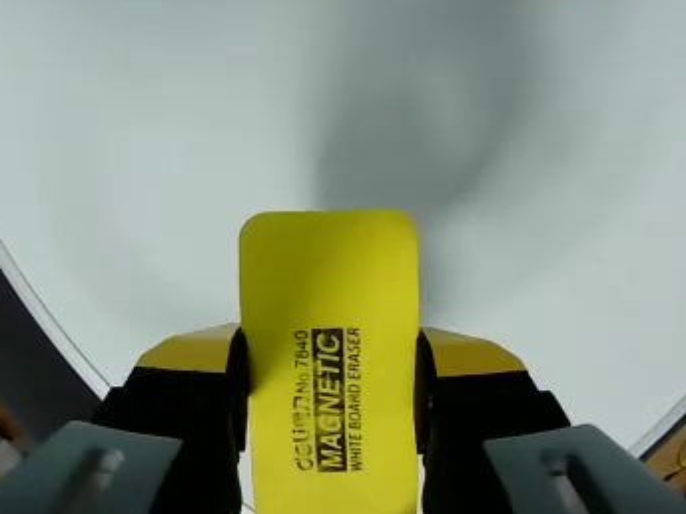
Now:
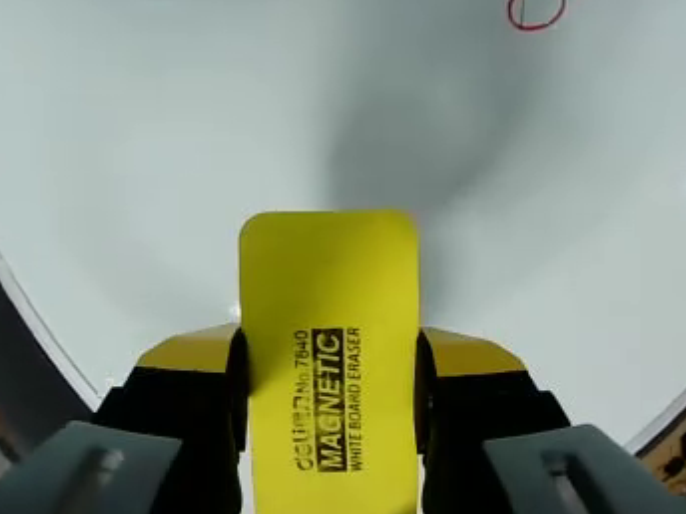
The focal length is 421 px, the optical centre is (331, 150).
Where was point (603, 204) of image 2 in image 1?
[627, 168]
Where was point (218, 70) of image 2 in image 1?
[227, 57]
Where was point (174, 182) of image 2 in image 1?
[189, 175]
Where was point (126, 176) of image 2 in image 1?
[138, 173]
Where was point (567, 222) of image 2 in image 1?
[593, 189]
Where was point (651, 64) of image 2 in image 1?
[662, 26]
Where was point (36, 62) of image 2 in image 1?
[38, 66]
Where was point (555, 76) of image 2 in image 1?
[570, 42]
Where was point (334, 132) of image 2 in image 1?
[351, 112]
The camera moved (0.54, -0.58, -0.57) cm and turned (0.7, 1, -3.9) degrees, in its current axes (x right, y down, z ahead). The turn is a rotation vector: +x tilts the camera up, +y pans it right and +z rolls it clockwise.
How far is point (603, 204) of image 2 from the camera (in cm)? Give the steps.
In image 1: (627, 168)
Lens distortion: too large to triangulate
Depth: about 17.4 cm
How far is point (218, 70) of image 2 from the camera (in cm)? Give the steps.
In image 1: (227, 57)
Lens distortion: small
Without the rotation = (227, 57) rotated by (-0.7, -1, 3.9) degrees = (226, 55)
Disparity in y = 55 - 70 = -15 px
Pixels from centre = 55 - 150 = -95 px
Depth = (focal length * move down - pixels from centre * move ahead) / disparity = (421 * (-0.58) - (-95) * (-0.57)) / (-15) = (-244.18 - 54.15) / (-15) = -298.33 / (-15) = 19.9 cm
